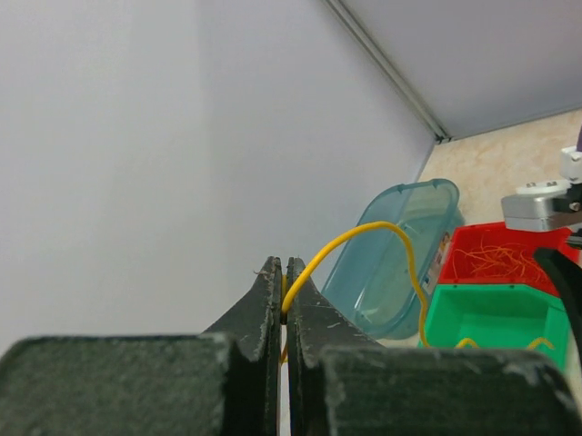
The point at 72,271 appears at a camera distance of 63.3 centimeters.
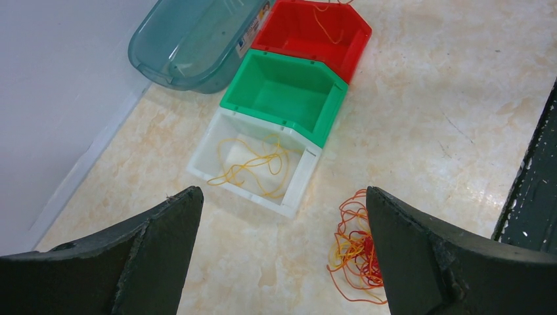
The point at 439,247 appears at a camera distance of 7.8 centimeters.
